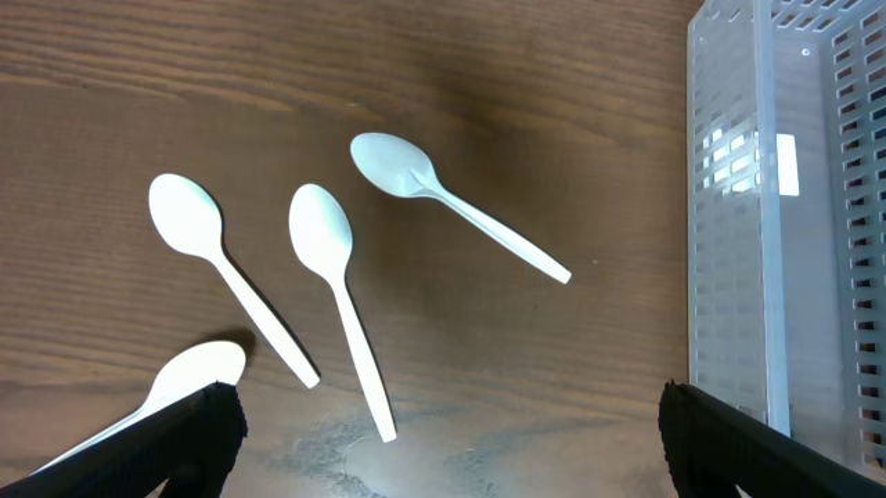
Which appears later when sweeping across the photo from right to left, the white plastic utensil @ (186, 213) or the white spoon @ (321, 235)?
the white plastic utensil
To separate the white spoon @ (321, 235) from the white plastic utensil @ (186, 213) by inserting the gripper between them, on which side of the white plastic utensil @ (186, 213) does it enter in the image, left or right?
right
